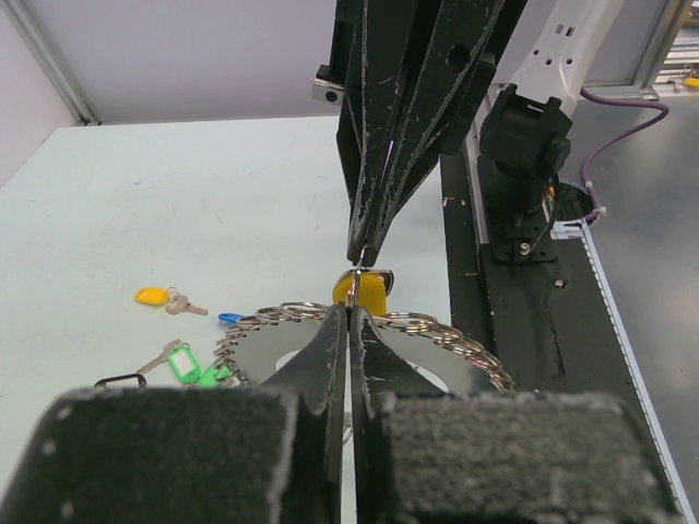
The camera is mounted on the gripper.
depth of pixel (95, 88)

Estimated at 82.7 centimeters.

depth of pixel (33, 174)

Estimated at 69.8 centimeters.

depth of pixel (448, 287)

Estimated at 48.8 centimeters.

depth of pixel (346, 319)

Estimated at 13.4 centimeters.

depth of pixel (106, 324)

Estimated at 48.9 centimeters.

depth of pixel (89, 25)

Estimated at 73.0 centimeters.

